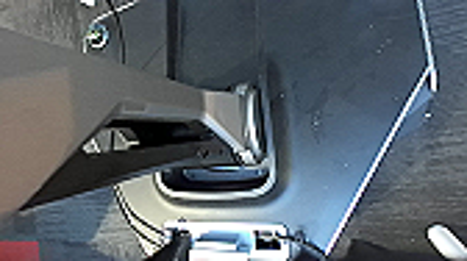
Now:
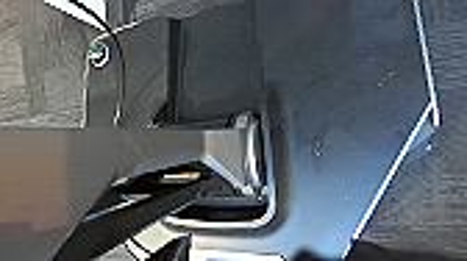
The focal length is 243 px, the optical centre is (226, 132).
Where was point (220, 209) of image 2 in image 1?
[222, 181]
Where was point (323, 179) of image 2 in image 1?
[323, 146]
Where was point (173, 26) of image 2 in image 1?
[171, 4]
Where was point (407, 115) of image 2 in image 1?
[404, 80]
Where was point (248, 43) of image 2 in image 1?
[247, 18]
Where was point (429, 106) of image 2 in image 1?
[426, 70]
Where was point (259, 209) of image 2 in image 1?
[259, 180]
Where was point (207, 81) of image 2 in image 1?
[206, 58]
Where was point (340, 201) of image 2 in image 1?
[340, 168]
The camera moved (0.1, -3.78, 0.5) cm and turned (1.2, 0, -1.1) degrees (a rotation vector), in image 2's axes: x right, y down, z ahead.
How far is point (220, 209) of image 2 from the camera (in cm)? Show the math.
Same point in image 1: (222, 181)
Lens distortion: small
With the camera's turn undone = (222, 181) rotated by (-1.2, 0, 1.1) degrees = (221, 186)
Disparity in y = 186 - 209 = -23 px
Pixels from centre = 186 - 132 = 54 px
Depth = (focal length * move down - pixels from centre * move ahead) / disparity = (243 * (-3.78) - 54 * 0.5) / (-23) = (-918.54 - 27) / (-23) = -945.54 / (-23) = 41.1 cm
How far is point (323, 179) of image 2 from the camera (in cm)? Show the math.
Same point in image 1: (323, 146)
Lens distortion: small
With the camera's turn undone = (323, 146) rotated by (-1.2, 0, 1.1) degrees = (323, 153)
Disparity in y = 153 - 179 = -26 px
Pixels from centre = 153 - 132 = 21 px
Depth = (focal length * move down - pixels from centre * move ahead) / disparity = (243 * (-3.78) - 21 * 0.5) / (-26) = (-918.54 - 10.5) / (-26) = -929.04 / (-26) = 35.7 cm
